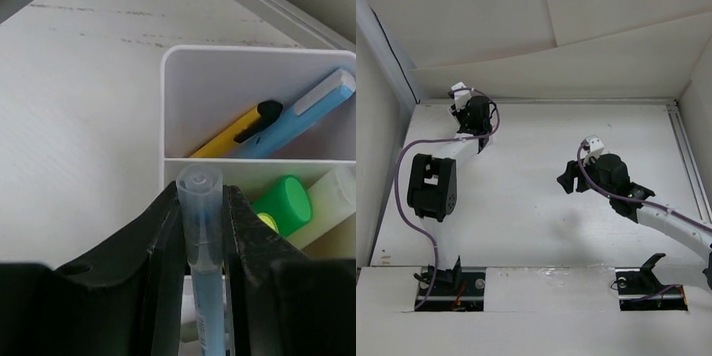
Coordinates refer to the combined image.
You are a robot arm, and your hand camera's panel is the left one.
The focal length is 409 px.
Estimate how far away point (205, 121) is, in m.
0.250
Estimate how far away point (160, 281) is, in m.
0.077
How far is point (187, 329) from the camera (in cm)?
25.5
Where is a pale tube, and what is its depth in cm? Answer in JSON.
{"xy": [334, 191], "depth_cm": 19.5}
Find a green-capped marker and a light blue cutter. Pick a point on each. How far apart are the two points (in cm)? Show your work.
Green-capped marker: pixel (282, 200), depth ≈ 19.9 cm
Light blue cutter: pixel (310, 109), depth ≈ 20.9 cm
Offset in the image plane ≈ 4.8 cm
Depth offset = 20.9 − 19.9 = 1.0 cm
Straight-line distance = √(offset in the image plane² + depth offset²) = √(4.8² + 1.0²) = 4.9 cm
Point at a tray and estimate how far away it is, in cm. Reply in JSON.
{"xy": [220, 89], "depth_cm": 21.9}
